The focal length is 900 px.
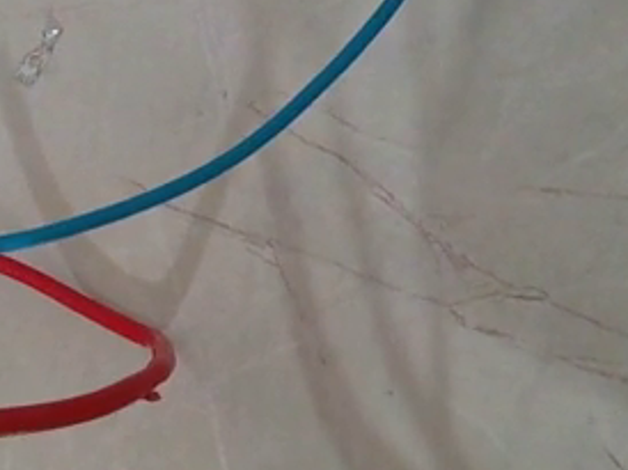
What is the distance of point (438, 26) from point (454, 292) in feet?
0.112

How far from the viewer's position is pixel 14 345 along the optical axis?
0.141 meters

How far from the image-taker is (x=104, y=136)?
0.464ft

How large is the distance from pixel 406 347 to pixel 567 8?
0.044 metres

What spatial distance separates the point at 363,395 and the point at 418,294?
0.57 inches

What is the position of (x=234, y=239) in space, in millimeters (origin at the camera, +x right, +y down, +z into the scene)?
(-11, 1, 128)

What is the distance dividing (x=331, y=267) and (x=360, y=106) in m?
0.021

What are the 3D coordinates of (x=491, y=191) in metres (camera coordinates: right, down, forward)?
(0.021, -0.005, 0.114)

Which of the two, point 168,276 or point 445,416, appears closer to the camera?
point 445,416

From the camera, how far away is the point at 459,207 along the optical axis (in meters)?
0.116

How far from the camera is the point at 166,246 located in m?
0.133

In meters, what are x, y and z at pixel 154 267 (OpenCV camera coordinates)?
(-0.024, 0.005, 0.133)

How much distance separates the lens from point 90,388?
0.438ft

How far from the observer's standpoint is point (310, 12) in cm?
13.0

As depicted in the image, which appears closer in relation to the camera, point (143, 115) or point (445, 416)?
point (445, 416)

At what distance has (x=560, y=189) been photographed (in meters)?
0.111

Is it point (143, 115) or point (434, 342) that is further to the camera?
point (143, 115)

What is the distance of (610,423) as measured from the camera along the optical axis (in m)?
0.104

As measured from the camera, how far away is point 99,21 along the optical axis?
0.480 ft

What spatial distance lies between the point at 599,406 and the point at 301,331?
0.124 ft

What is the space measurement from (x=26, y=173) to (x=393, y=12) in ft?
0.211
